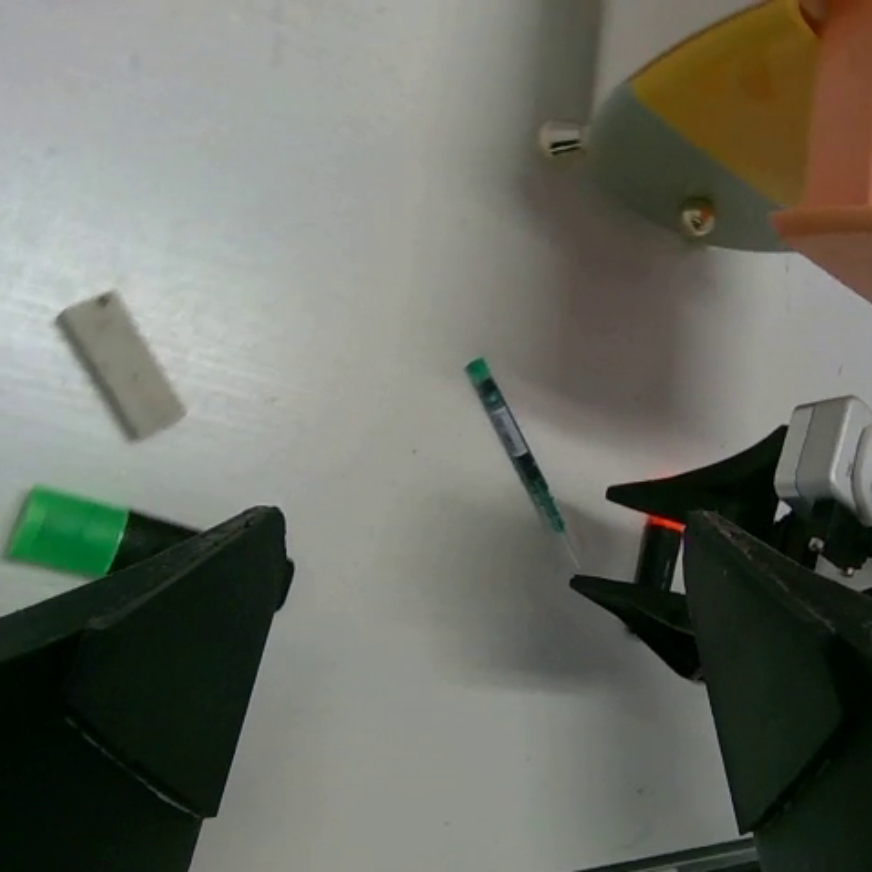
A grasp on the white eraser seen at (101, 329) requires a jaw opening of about 2.2 centimeters.
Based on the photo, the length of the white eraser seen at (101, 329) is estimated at 5.4 centimeters.
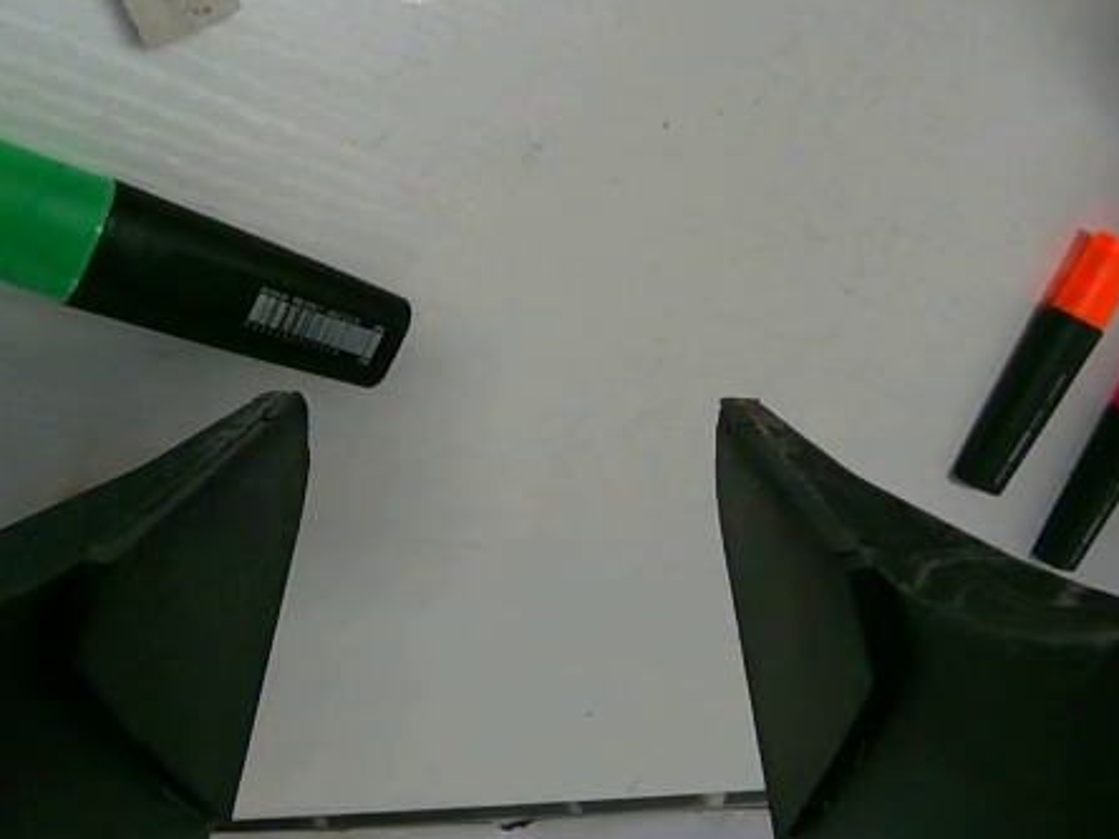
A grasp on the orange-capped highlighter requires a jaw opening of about 2.2 centimeters.
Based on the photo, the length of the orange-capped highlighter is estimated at 10.5 centimeters.
